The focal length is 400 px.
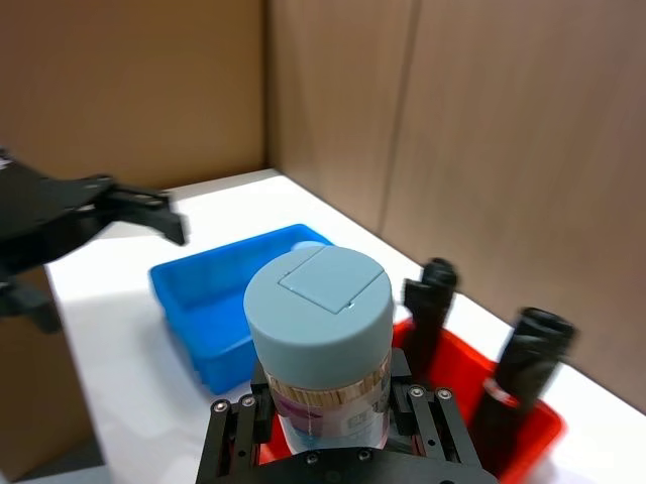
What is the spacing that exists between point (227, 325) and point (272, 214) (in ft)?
1.013

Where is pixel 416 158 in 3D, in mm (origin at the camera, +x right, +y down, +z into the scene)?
(146, -129, 610)

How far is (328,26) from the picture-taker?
0.673 m

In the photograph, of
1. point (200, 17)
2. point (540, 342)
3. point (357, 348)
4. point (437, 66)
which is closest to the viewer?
point (357, 348)

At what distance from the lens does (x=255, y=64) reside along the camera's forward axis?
2.731 ft

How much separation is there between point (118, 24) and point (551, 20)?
0.637 meters

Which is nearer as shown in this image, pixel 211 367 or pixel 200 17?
pixel 211 367

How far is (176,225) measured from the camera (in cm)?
24.4

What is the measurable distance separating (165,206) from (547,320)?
0.304 meters

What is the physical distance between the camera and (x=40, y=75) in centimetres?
61.9

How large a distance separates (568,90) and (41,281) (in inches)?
34.51

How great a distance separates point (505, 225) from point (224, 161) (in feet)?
2.011

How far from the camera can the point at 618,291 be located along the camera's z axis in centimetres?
43.4

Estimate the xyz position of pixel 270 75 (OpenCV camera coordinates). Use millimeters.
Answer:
(-109, -358, 846)

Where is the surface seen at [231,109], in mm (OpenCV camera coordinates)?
(-191, -285, 846)

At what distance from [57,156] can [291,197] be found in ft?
1.410

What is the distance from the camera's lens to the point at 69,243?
0.222m

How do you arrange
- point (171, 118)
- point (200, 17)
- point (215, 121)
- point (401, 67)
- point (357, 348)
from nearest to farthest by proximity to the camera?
point (357, 348) < point (401, 67) < point (200, 17) < point (171, 118) < point (215, 121)

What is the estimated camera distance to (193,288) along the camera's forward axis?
1.741ft

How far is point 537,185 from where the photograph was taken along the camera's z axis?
47.2 cm

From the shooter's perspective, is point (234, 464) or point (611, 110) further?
point (611, 110)

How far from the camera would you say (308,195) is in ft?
2.820

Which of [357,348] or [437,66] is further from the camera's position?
[437,66]
